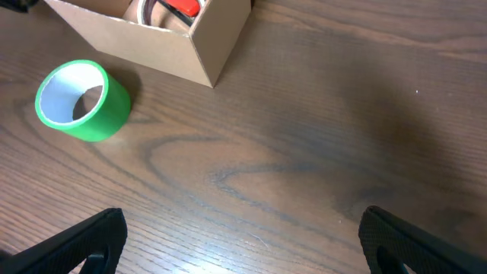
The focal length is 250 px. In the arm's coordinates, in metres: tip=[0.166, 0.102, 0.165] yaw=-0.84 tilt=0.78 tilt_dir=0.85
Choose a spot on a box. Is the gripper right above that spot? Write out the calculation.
Box: at (188, 54)
Where the gripper would land: (260, 225)
Gap right in the picture ≈ -0.069 m
Gap up in the picture ≈ 0.166 m
Picture right, in the arm's axes = (cos(yaw), sin(yaw)) = (cos(-0.84), sin(-0.84)) = (0.667, -0.745)
Picture up, in the arm's axes = (-sin(yaw), cos(yaw)) = (0.745, 0.667)
Move = gap right × picture right + gap up × picture up = -0.069 × (0.667, -0.745) + 0.166 × (0.745, 0.667) = (0.078, 0.162) m
Goal = tip + move = (0.166, 0.102) + (0.078, 0.162) = (0.244, 0.264) m
Distance to move = √(0.078² + 0.162²) = 0.180 m
Lined up (within 0.02 m)? 0.180 ≥ 0.02, so no
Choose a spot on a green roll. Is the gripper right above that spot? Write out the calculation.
Green roll: at (80, 75)
Where the gripper would land: (260, 225)
Gap right in the picture ≈ -0.222 m
Gap up in the picture ≈ 0.173 m
Picture right, in the arm's axes = (cos(yaw), sin(yaw)) = (cos(-0.84), sin(-0.84)) = (0.667, -0.745)
Picture up, in the arm's axes = (-sin(yaw), cos(yaw)) = (0.745, 0.667)
Move = gap right × picture right + gap up × picture up = -0.222 × (0.667, -0.745) + 0.173 × (0.745, 0.667) = (-0.019, 0.281) m
Goal = tip + move = (0.166, 0.102) + (-0.019, 0.281) = (0.147, 0.383) m
Distance to move = √((-0.019)² + 0.281²) = 0.282 m
Lined up (within 0.02 m)? 0.282 ≥ 0.02, so no
